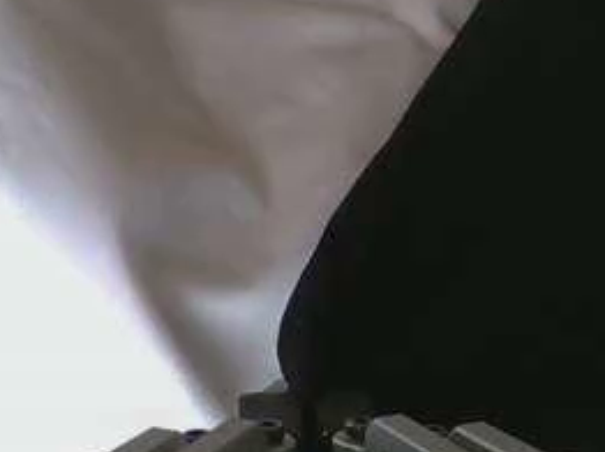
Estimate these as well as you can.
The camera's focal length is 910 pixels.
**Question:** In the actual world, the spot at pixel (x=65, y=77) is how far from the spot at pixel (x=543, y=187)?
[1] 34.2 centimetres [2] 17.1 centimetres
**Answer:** 2

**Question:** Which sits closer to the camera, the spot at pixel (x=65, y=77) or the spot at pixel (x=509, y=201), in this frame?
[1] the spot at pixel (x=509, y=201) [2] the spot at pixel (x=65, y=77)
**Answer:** 2

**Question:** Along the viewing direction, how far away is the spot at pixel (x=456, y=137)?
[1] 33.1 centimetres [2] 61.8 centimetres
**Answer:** 1

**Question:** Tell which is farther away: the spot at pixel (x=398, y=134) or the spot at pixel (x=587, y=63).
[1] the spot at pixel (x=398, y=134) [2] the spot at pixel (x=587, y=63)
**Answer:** 2

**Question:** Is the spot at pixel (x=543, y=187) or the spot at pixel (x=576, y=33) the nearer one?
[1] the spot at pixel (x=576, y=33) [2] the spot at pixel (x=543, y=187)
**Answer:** 2

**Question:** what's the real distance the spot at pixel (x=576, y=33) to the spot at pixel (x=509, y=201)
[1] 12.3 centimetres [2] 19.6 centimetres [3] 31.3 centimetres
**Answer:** 1

